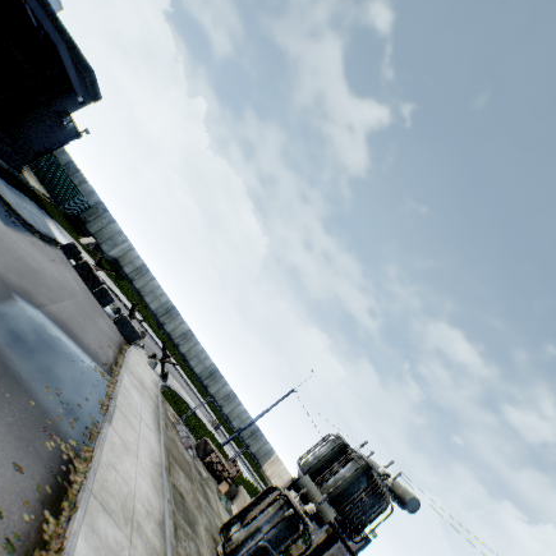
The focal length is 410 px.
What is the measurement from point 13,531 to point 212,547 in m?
9.36

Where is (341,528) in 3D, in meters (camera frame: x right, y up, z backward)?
(2.79, -11.26, -18.46)

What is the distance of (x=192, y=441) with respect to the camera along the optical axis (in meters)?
22.3

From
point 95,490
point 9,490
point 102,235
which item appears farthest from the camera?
point 102,235

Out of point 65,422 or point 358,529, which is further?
point 358,529

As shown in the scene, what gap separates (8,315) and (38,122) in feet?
63.1

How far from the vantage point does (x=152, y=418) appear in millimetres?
16865

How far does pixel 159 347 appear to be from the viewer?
40474 millimetres

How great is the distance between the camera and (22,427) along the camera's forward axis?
7.40 meters

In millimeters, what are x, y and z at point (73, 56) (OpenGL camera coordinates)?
(-11589, 12418, -22520)

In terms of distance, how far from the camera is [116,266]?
5402cm

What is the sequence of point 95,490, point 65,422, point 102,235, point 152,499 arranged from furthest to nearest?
point 102,235
point 152,499
point 65,422
point 95,490

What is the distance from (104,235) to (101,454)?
36.7 metres

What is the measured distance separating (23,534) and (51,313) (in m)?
9.46

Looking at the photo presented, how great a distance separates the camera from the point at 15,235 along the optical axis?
1599 centimetres

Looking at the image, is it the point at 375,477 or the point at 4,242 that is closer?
the point at 4,242

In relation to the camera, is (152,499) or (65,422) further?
(152,499)

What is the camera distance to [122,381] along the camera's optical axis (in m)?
16.0

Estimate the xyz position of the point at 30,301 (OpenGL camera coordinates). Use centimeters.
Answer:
(-783, -73, -1246)

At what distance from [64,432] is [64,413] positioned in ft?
2.51

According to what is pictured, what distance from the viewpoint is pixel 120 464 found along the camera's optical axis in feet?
33.5

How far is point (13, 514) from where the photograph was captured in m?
5.71

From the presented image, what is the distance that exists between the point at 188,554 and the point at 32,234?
51.7ft
